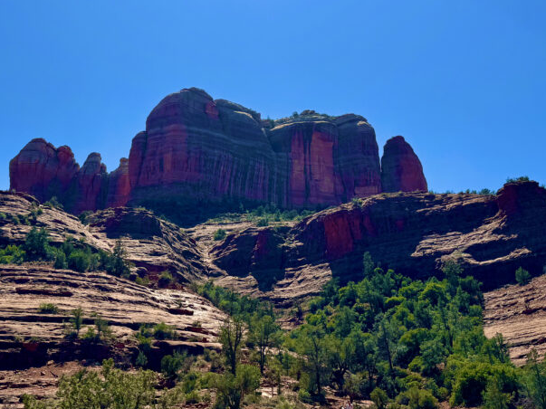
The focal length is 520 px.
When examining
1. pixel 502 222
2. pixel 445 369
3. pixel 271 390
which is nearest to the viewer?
pixel 271 390

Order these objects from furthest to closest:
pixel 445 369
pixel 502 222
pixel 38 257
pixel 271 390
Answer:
pixel 502 222 → pixel 38 257 → pixel 445 369 → pixel 271 390

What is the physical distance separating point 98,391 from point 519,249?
72739mm

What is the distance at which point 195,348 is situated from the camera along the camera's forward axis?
154ft

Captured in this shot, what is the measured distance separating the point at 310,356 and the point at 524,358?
64.5ft

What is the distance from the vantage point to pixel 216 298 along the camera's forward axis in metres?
77.7

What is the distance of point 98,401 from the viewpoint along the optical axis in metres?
12.5

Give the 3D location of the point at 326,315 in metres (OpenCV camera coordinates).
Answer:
(7.50, 16.01, 76.42)

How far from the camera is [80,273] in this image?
196 feet

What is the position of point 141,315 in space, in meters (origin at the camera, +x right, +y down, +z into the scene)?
(-13.52, 11.37, 52.55)

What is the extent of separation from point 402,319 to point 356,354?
17.1 m

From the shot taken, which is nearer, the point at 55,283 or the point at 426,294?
the point at 55,283

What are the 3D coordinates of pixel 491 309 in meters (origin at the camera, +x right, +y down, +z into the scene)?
(26.45, 12.76, 66.41)

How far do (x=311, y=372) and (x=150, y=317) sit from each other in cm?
1808

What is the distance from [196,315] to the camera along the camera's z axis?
60758mm

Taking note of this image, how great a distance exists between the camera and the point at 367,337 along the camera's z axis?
59.6 meters

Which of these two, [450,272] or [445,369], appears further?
[450,272]

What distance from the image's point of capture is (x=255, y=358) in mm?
47316

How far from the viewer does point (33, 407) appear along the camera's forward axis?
12.4m

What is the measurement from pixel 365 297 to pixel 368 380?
1135 inches

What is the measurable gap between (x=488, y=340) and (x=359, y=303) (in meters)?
24.6

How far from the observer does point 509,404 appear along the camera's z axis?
39.0 meters

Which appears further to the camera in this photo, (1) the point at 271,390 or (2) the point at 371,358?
(2) the point at 371,358
